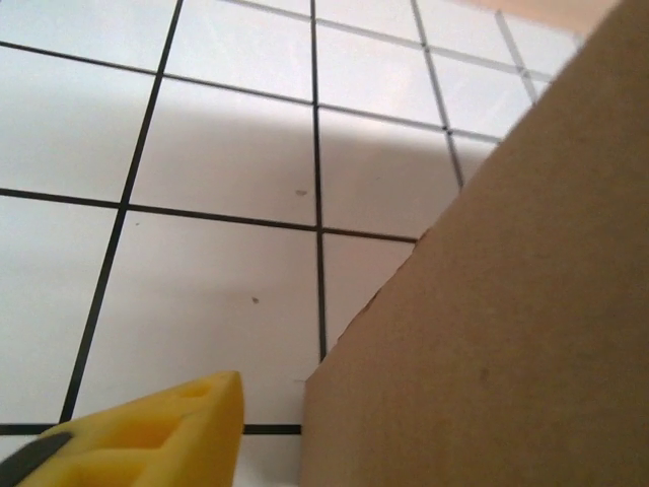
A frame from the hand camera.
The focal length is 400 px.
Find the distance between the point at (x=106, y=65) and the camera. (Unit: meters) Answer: 0.240 m
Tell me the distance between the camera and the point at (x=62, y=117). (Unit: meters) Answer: 0.213 m
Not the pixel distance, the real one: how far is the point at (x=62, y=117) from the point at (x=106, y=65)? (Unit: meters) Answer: 0.050 m
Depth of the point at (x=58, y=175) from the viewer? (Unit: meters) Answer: 0.195 m
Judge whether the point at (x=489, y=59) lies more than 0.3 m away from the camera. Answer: Yes
